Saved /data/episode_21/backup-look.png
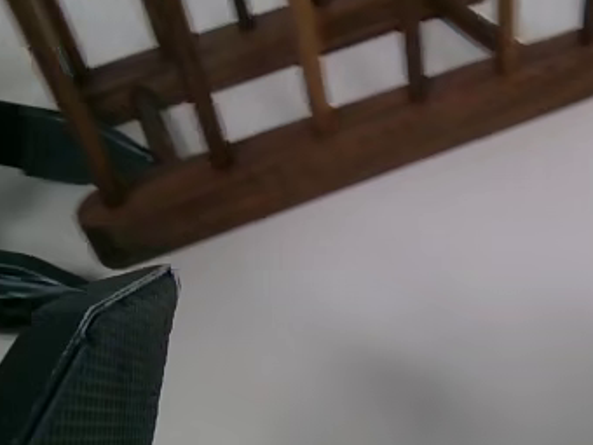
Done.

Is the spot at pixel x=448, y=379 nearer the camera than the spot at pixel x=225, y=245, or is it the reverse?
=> The spot at pixel x=448, y=379
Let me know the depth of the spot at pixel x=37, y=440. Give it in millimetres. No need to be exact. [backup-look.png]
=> Around 62 millimeters
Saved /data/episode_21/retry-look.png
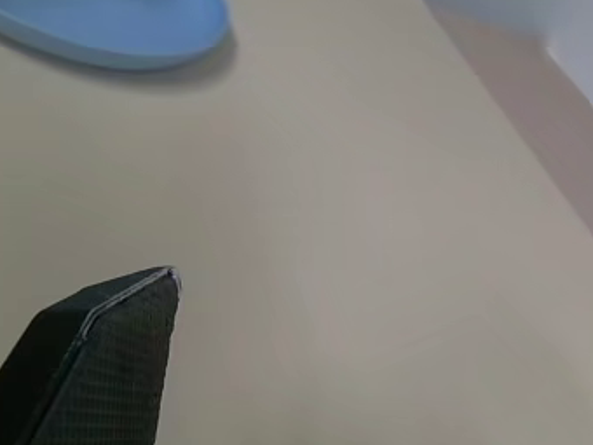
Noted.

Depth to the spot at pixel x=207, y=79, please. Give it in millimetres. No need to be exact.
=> Around 465 millimeters
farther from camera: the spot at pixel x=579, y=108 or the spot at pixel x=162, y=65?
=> The spot at pixel x=579, y=108
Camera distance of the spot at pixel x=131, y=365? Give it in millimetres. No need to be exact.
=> Around 85 millimeters
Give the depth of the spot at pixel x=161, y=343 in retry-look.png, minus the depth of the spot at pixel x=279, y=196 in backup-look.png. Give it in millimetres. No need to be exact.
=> -155 millimeters
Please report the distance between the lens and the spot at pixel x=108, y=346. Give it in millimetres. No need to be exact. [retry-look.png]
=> Around 78 millimeters
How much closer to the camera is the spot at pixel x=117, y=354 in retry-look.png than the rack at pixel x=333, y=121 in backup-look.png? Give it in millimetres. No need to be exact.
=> 168 millimeters
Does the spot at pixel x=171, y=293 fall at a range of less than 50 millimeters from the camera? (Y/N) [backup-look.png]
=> N
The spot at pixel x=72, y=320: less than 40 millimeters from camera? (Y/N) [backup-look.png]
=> N
